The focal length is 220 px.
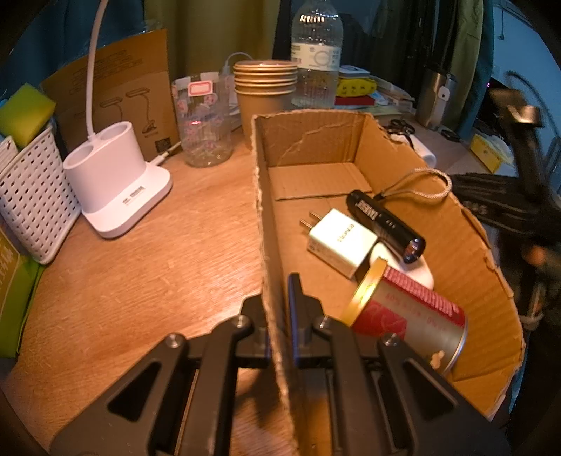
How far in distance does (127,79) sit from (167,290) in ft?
0.758

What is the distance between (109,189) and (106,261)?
3.03 inches

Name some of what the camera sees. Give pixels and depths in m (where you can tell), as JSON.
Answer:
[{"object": "white charger", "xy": [340, 242], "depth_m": 0.144}, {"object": "red tin can", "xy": [410, 319], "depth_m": 0.077}, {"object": "open cardboard box", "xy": [456, 225], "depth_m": 0.111}, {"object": "water bottle", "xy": [316, 56]}, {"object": "black flashlight", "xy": [386, 225], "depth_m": 0.139}, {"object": "white basket", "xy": [32, 196]}]

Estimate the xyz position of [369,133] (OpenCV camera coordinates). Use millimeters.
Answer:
(97, -100, 200)

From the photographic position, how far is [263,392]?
0.100 metres

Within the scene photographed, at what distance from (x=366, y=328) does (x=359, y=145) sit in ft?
0.675

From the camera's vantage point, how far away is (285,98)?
210mm

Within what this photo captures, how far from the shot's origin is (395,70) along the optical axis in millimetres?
587

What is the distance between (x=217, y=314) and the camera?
0.131 meters

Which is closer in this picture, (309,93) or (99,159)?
(99,159)

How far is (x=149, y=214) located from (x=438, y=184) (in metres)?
0.254

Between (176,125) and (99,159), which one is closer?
(99,159)

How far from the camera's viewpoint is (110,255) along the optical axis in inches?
5.95

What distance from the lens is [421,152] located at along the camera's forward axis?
0.223m

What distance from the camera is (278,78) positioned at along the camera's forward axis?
18.6cm

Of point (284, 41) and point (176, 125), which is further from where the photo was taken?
point (284, 41)

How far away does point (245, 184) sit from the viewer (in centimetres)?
21.8

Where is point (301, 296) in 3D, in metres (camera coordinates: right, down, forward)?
(0.011, 0.033, 0.099)
